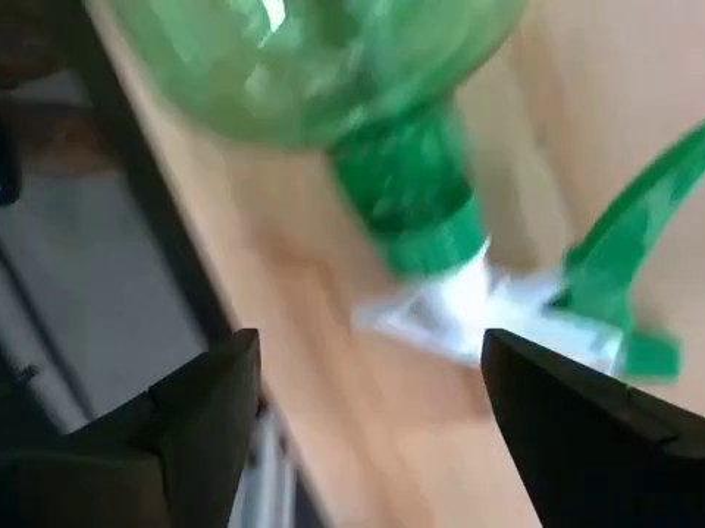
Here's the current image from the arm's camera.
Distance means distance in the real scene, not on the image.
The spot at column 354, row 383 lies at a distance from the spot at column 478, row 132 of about 106 mm.
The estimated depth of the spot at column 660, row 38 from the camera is 123 mm.
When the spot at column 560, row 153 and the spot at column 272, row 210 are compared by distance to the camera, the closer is the spot at column 560, row 153.
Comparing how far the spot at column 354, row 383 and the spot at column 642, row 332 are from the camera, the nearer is the spot at column 642, row 332.
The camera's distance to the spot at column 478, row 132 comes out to 145 mm.
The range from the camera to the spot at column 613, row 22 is 125 mm.
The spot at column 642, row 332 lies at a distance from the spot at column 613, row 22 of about 88 mm.
